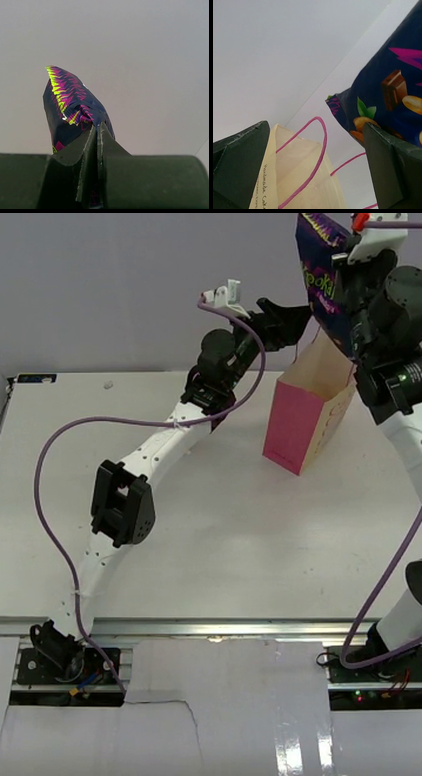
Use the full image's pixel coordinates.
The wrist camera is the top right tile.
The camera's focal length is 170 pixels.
[request] What's the left-right separation from the fingertips to the snack bag at [411, 78] (m)? Answer in JSON. Count right as positive.
[reply] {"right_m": 0.062}
[request] How far does the paper bag at [302, 169] sit from the gripper fingertips (m)? Answer in JSON.
[reply] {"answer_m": 0.216}
